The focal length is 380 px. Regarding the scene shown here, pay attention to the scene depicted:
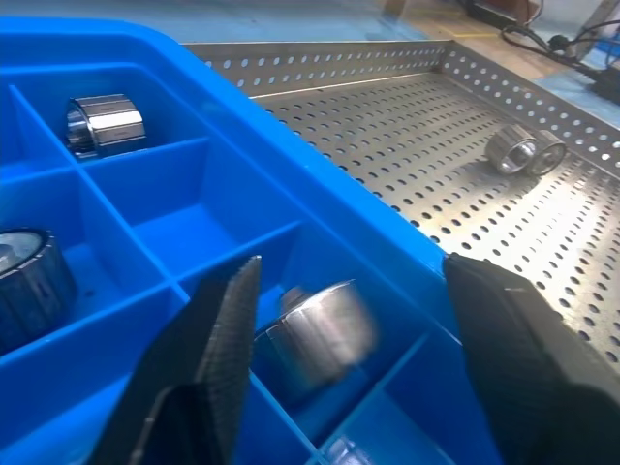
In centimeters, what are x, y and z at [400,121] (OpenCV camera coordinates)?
(7.7, -9.4, 32.1)

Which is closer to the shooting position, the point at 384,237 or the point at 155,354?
the point at 155,354

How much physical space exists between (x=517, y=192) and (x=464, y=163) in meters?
0.046

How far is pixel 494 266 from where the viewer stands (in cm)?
9.1

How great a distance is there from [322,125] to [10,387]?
23.6 cm

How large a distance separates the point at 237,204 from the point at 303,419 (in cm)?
8.2

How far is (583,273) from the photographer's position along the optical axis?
236 millimetres

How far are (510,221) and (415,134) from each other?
10.4cm

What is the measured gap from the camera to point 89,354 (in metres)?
0.093

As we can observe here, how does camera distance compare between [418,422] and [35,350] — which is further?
[418,422]

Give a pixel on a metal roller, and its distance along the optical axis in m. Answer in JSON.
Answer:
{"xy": [315, 334], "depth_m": 0.105}

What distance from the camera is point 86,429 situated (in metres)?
0.099

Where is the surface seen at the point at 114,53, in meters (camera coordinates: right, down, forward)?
(-0.082, -0.075, 0.158)

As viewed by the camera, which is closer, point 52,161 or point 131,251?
point 131,251

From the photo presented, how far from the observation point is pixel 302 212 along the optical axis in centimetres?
13.1

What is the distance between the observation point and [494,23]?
85.2cm

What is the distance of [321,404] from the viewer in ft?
0.404

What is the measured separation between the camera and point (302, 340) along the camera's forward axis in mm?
105
